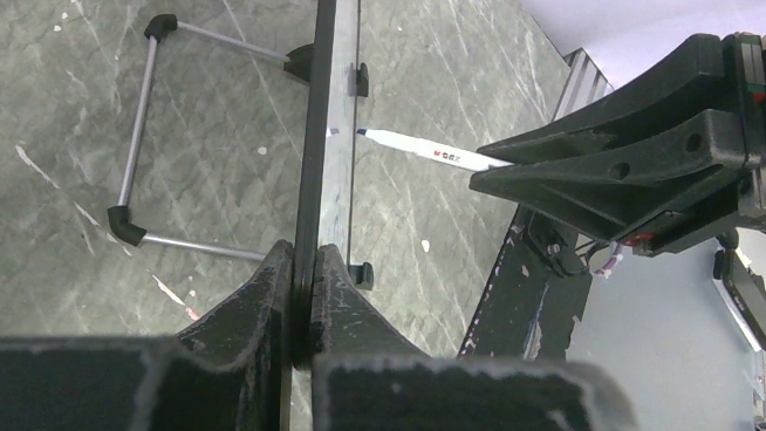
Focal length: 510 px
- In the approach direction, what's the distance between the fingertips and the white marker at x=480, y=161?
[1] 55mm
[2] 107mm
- [2]
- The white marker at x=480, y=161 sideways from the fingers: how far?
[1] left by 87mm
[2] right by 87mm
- [2]
